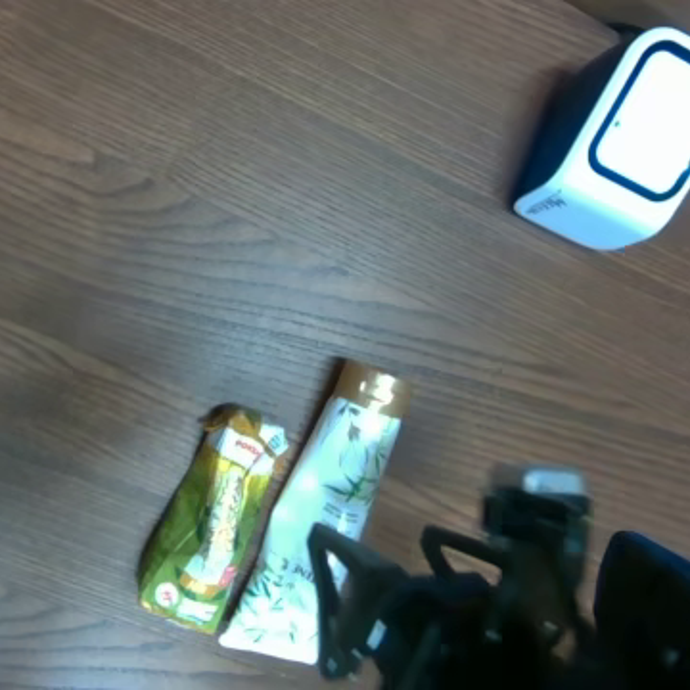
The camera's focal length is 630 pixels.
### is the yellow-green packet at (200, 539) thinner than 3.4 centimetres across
no

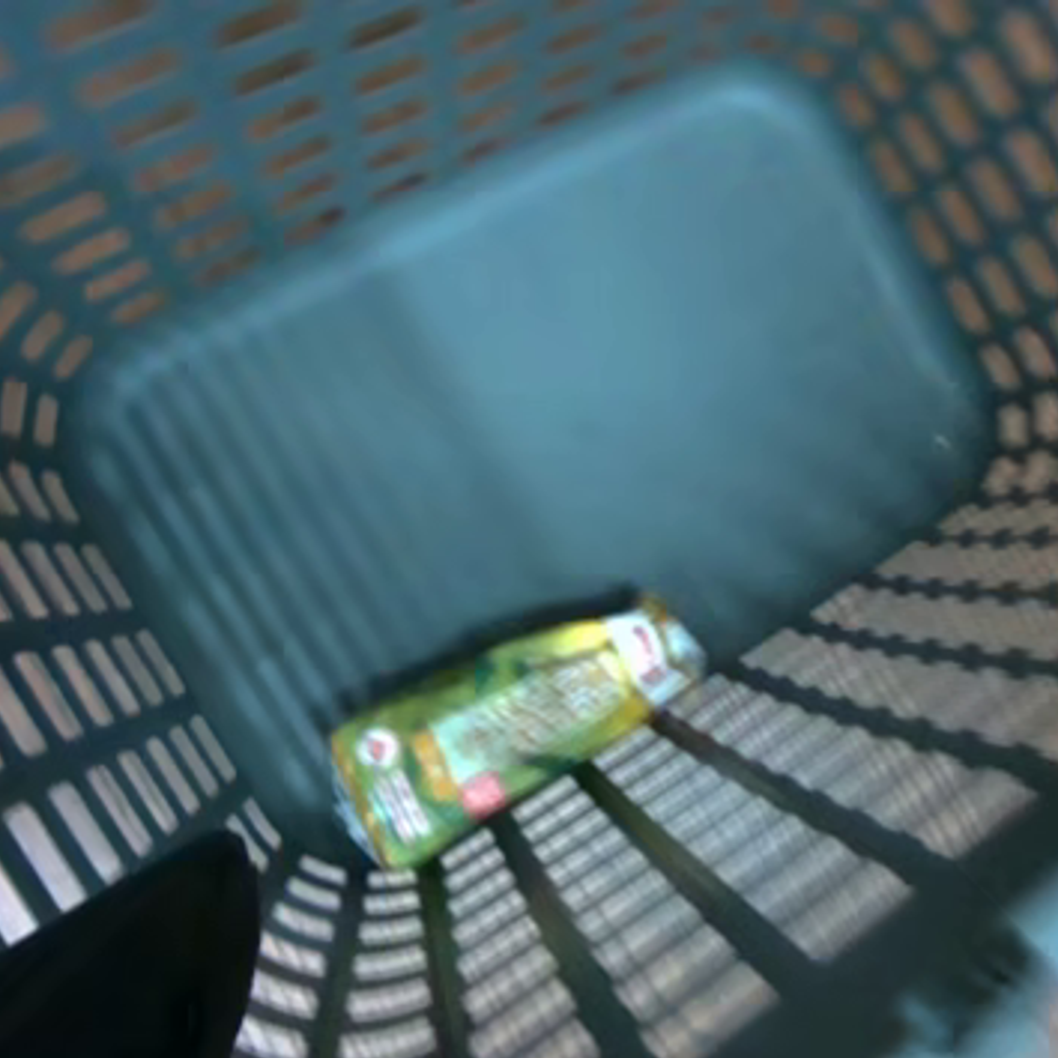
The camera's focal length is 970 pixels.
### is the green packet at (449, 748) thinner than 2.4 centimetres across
no

